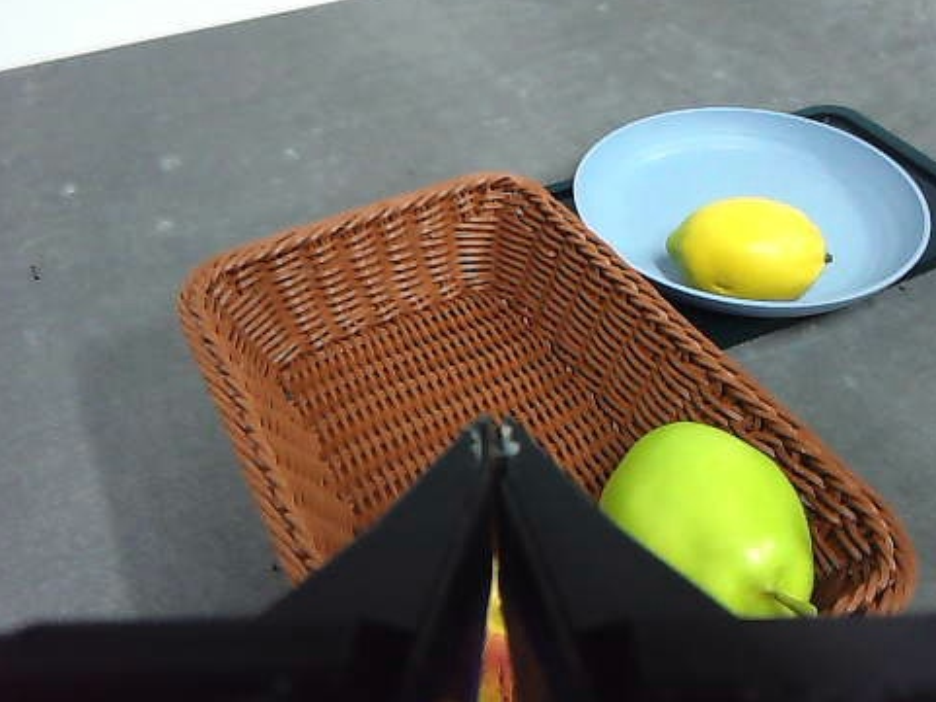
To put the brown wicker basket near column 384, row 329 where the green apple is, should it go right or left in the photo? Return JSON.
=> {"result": "right"}
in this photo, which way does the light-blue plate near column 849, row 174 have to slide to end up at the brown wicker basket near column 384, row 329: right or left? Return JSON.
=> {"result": "left"}
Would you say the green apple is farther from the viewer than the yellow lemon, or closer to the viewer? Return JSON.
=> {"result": "closer"}
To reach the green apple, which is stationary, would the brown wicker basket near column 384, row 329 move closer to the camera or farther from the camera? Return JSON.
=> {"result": "closer"}
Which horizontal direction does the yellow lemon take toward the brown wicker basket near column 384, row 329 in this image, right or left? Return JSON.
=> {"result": "left"}
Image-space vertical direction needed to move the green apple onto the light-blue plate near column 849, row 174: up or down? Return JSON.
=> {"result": "up"}
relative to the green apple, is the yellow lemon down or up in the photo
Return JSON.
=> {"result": "up"}
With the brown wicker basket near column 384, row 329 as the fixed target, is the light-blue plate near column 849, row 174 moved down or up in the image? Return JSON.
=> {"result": "down"}
